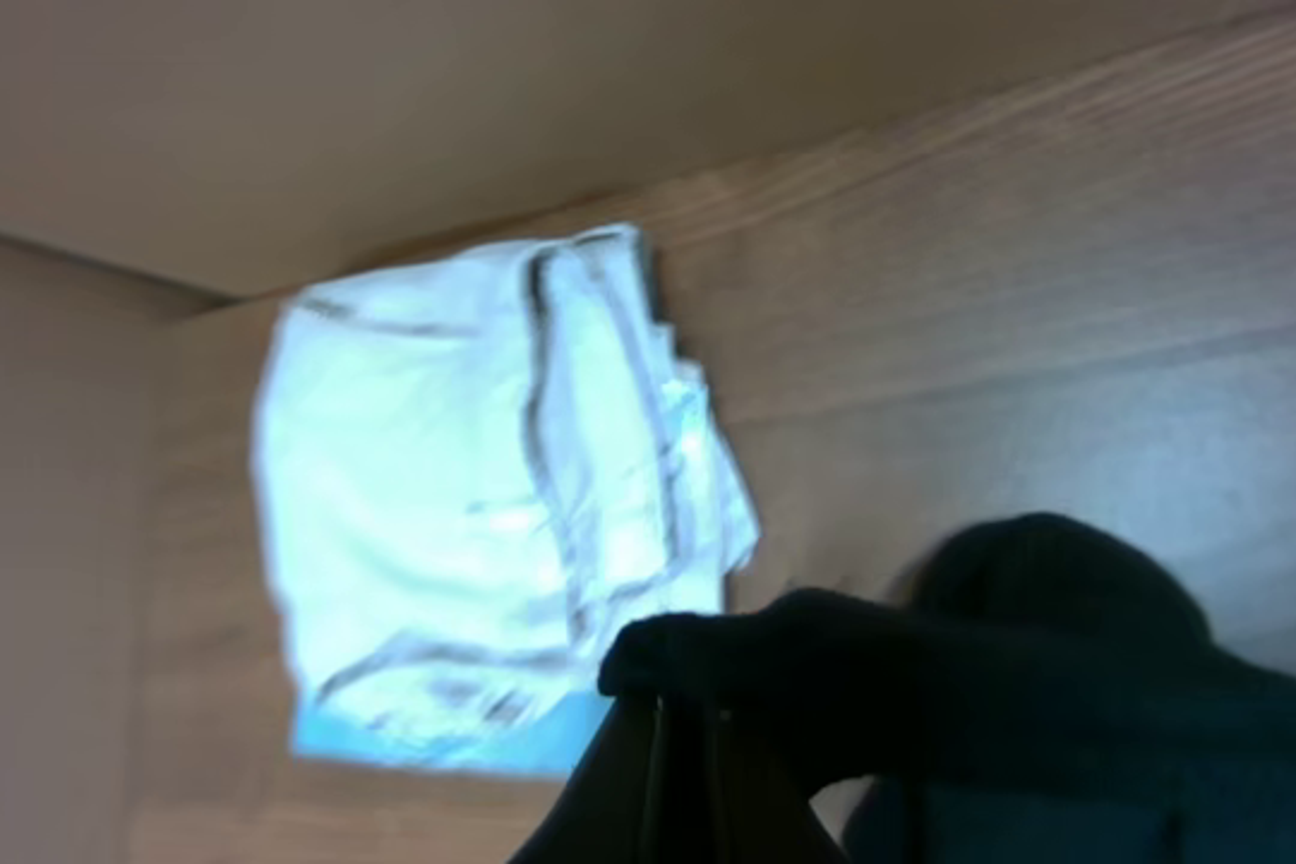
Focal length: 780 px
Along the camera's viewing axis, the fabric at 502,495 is 41.5 cm out.
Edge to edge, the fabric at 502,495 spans 27.5 cm.
